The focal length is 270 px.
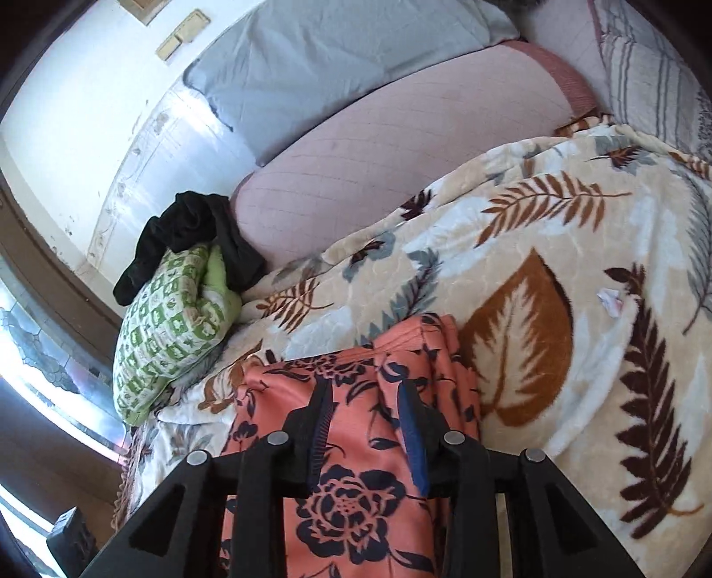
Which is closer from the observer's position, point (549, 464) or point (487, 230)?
point (549, 464)

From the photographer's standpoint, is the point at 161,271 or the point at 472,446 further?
the point at 161,271

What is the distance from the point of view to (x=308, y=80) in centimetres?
36.5

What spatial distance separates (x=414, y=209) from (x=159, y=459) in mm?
673

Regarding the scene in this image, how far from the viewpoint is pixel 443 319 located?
221 mm

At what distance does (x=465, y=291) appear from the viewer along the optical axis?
251 mm

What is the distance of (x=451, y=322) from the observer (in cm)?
22.2

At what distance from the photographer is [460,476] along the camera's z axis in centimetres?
6.1

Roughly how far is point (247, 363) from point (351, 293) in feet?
0.600

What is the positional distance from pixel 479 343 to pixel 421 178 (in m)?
0.270

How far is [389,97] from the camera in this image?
1.130 feet

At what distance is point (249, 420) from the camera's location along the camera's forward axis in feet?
0.700

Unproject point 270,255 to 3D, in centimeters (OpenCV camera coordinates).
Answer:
(-15.9, -10.2, 45.5)

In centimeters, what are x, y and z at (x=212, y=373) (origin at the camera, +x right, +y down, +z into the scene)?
(-27.4, 11.1, 44.4)

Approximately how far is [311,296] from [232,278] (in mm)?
190

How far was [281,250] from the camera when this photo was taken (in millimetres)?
449

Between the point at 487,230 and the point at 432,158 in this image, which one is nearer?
the point at 487,230

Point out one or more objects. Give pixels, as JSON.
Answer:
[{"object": "garment", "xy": [356, 479]}]
